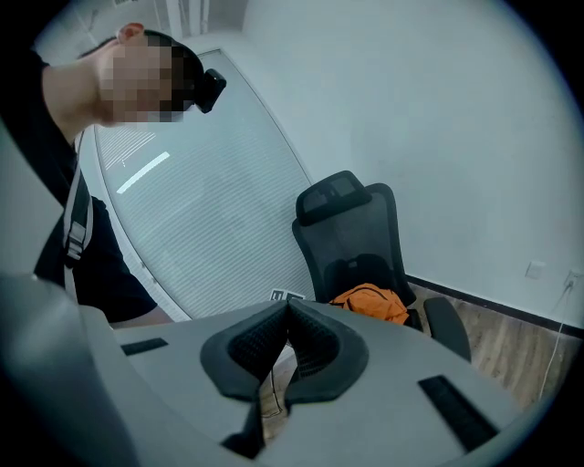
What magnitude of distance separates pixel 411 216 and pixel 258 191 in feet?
2.860

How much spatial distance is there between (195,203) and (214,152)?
11.30 inches

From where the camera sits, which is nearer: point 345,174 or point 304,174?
point 345,174

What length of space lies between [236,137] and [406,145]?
33.47 inches

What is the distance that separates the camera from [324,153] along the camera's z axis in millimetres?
788

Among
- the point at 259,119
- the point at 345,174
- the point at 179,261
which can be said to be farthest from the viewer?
the point at 259,119

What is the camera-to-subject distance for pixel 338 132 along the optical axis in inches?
25.88

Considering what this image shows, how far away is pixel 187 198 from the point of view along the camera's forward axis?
0.593 meters

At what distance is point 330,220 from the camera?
2.163 ft

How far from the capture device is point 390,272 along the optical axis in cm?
48.9

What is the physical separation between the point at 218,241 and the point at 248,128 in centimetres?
65.5

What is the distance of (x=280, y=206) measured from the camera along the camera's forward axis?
2.527 ft

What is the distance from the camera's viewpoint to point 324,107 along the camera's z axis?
601 millimetres

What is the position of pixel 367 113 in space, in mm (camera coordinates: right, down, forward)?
(364, -565, 497)

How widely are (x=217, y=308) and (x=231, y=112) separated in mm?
1142

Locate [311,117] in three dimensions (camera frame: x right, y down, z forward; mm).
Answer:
(117, -670, 677)

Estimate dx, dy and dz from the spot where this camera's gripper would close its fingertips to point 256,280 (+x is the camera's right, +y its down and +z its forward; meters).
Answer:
(-0.194, 0.235, 0.647)

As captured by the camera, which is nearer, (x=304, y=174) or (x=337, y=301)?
(x=337, y=301)

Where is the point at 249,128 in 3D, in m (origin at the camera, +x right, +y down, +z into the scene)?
(-0.241, -0.585, 0.665)

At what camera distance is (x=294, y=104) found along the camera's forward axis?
67.6cm

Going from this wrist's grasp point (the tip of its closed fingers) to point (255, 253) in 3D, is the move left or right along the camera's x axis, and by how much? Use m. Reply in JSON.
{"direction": "left", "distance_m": 0.191}

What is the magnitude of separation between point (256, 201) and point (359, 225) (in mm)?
526

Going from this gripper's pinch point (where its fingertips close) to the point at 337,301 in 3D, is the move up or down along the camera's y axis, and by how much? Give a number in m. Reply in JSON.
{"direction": "down", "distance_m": 0.215}

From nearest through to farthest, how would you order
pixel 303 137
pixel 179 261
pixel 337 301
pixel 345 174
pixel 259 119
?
pixel 337 301 < pixel 345 174 < pixel 179 261 < pixel 259 119 < pixel 303 137

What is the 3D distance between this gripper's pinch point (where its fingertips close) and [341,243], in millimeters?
573

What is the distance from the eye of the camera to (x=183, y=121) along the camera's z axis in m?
0.527

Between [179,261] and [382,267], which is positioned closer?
[382,267]
